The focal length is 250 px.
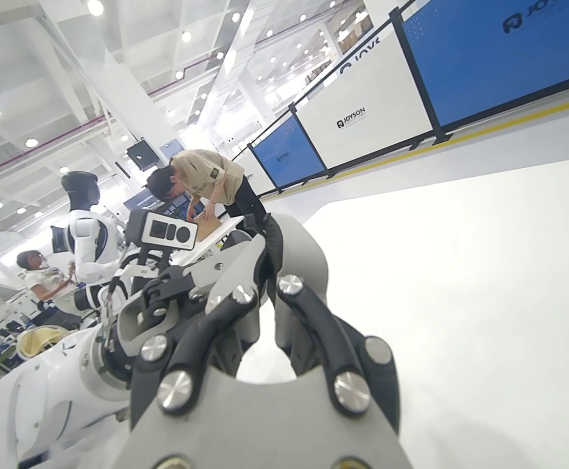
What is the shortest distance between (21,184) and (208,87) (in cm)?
472.3

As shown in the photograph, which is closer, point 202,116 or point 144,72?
point 144,72

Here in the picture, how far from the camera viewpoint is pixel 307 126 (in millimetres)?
2883

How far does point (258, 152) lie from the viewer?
372.5 centimetres

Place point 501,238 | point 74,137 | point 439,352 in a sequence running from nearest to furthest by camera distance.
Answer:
point 439,352
point 501,238
point 74,137

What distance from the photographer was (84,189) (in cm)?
132.5

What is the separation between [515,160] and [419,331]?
174.5 cm

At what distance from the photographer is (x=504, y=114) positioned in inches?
72.73

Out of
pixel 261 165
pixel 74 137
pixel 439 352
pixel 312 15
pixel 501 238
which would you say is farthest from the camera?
pixel 312 15

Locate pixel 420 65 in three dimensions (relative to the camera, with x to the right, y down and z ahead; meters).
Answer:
(1.090, -1.355, 1.893)

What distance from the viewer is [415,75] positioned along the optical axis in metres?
1.959

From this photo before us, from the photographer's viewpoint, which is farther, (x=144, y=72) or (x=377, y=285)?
(x=144, y=72)

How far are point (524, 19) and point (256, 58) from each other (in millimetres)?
5425

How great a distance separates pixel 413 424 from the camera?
19.9cm

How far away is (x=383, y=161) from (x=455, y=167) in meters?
0.882

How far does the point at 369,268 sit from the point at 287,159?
129.84 inches

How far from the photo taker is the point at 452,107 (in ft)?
6.467

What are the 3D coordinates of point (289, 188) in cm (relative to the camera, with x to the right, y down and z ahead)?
(10.0, -79.0, 399.5)

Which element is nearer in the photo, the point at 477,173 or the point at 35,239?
the point at 477,173

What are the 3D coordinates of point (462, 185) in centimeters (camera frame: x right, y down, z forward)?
(31.8, -8.8, 42.6)

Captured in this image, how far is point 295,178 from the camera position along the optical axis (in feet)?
11.950

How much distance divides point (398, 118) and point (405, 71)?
1.267 feet

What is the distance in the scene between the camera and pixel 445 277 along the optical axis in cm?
29.7
